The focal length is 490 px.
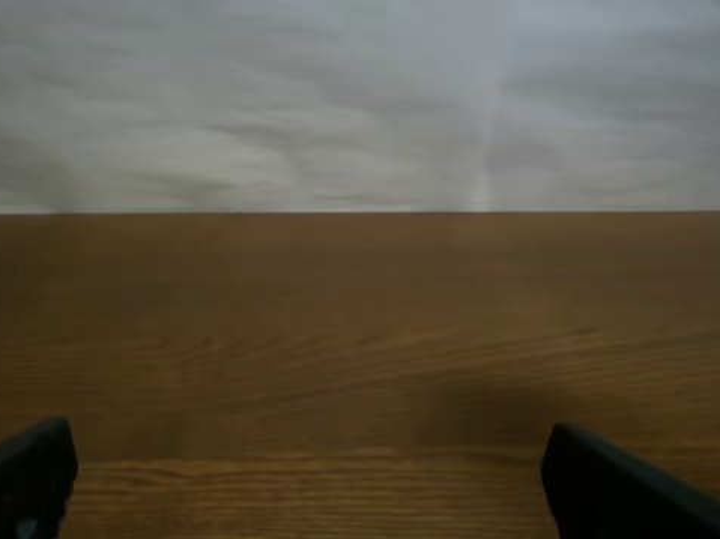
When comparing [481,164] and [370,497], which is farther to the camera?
[481,164]

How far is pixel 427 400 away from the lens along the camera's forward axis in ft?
1.173

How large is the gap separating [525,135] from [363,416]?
1.484 feet

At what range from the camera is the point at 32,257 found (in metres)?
0.494

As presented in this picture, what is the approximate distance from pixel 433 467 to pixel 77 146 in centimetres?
54.0

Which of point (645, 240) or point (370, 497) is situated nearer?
point (370, 497)

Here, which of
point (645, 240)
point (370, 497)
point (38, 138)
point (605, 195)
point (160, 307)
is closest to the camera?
point (370, 497)

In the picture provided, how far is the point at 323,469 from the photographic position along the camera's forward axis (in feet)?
0.975

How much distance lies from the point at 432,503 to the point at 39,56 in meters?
0.591

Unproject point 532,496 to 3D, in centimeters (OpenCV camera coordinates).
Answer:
(10.0, 13.2, 29.5)

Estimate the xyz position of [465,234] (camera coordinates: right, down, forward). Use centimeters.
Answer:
(12.4, -4.2, 60.6)

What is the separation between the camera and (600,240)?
61.5 cm

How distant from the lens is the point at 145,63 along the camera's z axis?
1.733 feet

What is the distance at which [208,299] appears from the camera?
0.448 metres

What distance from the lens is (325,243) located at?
56.3 cm

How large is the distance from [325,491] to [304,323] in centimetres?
16.7

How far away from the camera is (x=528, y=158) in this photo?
65.5 cm

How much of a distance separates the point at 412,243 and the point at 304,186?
16.3cm

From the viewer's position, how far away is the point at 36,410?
1.029 feet

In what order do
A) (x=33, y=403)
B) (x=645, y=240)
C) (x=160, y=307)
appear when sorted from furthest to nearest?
(x=645, y=240) > (x=160, y=307) > (x=33, y=403)

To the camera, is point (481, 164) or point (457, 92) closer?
point (457, 92)

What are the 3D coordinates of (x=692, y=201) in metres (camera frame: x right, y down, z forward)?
(0.453, -0.093, 0.723)

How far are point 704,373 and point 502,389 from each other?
0.164m
